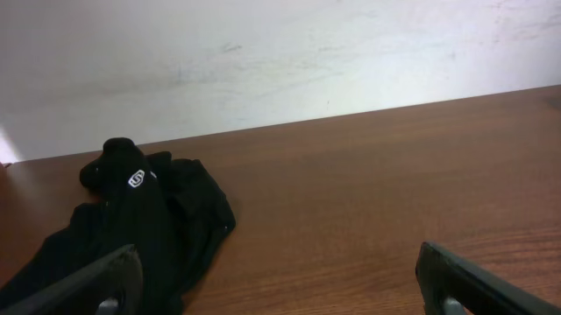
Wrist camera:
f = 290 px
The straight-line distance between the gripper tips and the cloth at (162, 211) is 258 millimetres.
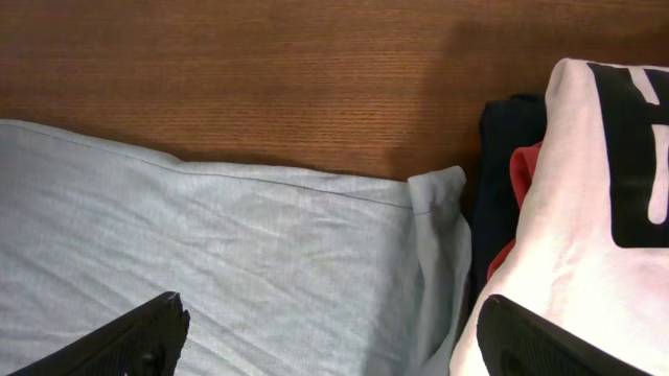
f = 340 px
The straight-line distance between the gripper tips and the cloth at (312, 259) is 119 millimetres.
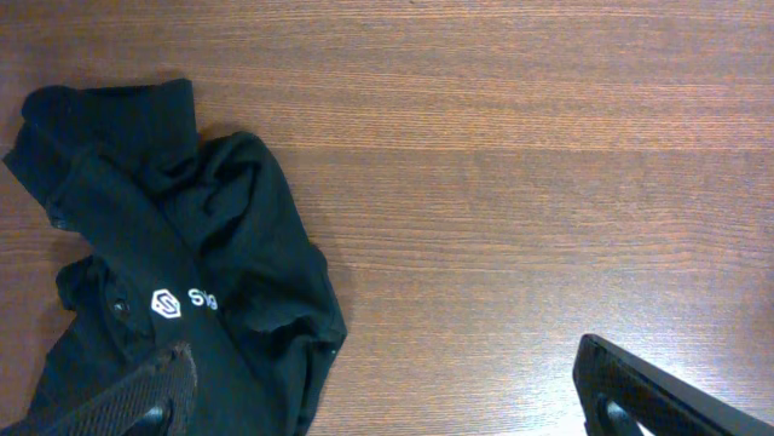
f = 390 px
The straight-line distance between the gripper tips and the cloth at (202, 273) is 230 millimetres.
